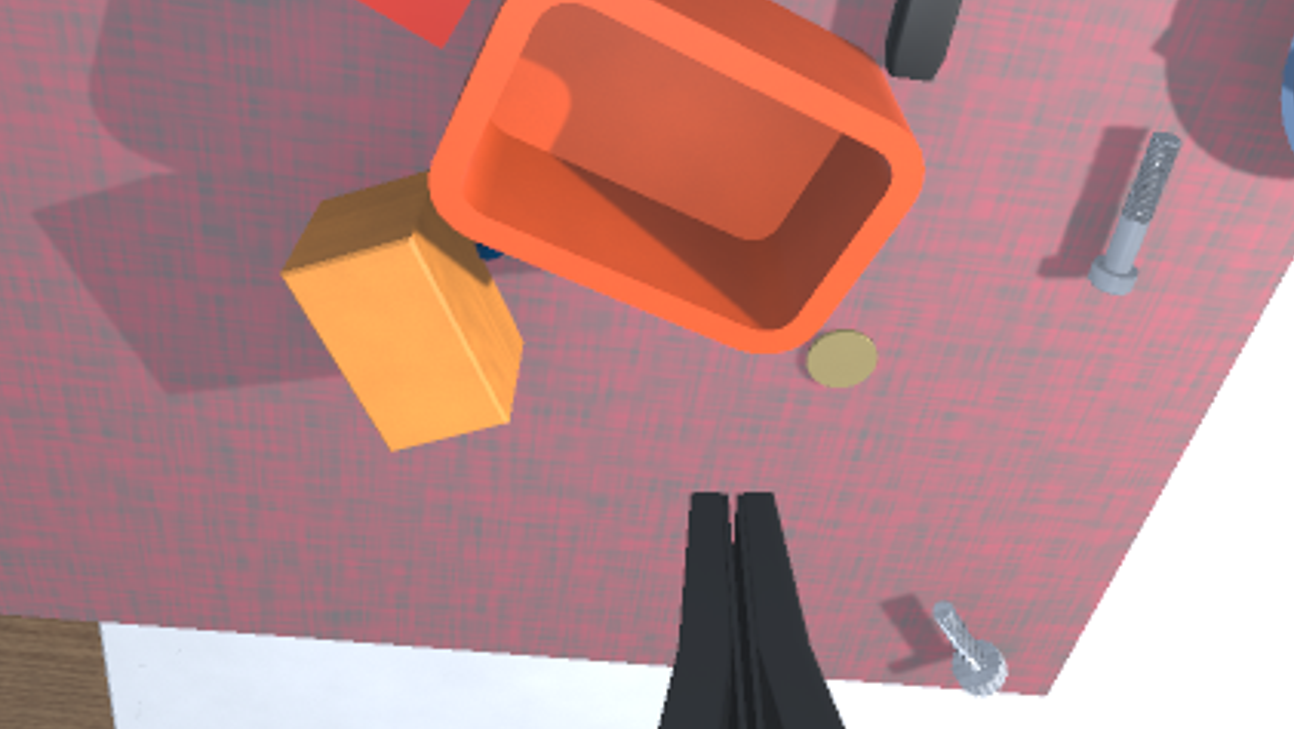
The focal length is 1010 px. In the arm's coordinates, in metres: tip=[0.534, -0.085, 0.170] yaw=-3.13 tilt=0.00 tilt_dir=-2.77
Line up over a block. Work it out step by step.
Block: at (407, 312)
Going straight down, the gripper lands at: (694, 109)
Error right in the image ≈ -0.072 m
Error up in the image ≈ -0.039 m
Image right, in the arm's axes = (cos(yaw), sin(yaw)) = (cos(-3.13), sin(-3.13)) = (-1.000, -0.012)
Image up, in the arm's axes = (-sin(yaw), cos(yaw)) = (0.012, -1.000)
Move = error right × image right + error up × image up = -0.072 × (-1.000, -0.012) + (-0.039) × (0.012, -1.000) = (0.072, 0.040) m
Target = tip + move = (0.534, -0.085) + (0.072, 0.040) = (0.606, -0.045) m
Distance to move = √(0.072² + 0.040²) = 0.082 m
Lined up before moving (within 0.02 m)? 0.082 ≥ 0.02, so no
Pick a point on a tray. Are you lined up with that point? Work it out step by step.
Tray: at (674, 139)
Going straight down, the gripper lands at: (694, 109)
Error right in the image ≈ -0.005 m
Error up in the image ≈ -0.009 m
Image right, in the arm's axes = (cos(yaw), sin(yaw)) = (cos(-3.13), sin(-3.13)) = (-1.000, -0.012)
Image up, in the arm's axes = (-sin(yaw), cos(yaw)) = (0.012, -1.000)
Move = error right × image right + error up × image up = -0.005 × (-1.000, -0.012) + (-0.009) × (0.012, -1.000) = (0.005, 0.009) m
Target = tip + move = (0.534, -0.085) + (0.005, 0.009) = (0.539, -0.076) m
Distance to move = √(0.005² + 0.009²) = 0.010 m
Lined up (within 0.02 m)? 0.010 < 0.02, so yes
